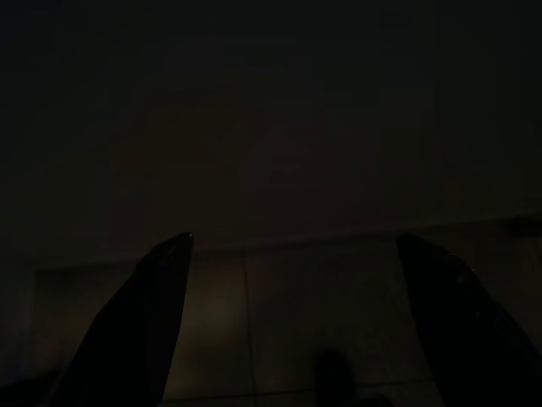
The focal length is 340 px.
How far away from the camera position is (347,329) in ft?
2.037

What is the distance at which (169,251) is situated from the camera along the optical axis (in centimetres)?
9.1

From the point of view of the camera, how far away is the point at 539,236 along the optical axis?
0.633 meters

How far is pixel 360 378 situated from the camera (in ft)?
1.964

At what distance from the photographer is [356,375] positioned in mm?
601

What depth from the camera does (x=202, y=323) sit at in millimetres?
642

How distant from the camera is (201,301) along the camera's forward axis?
0.651 m

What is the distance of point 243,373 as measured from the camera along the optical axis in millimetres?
618

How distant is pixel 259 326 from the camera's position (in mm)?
636
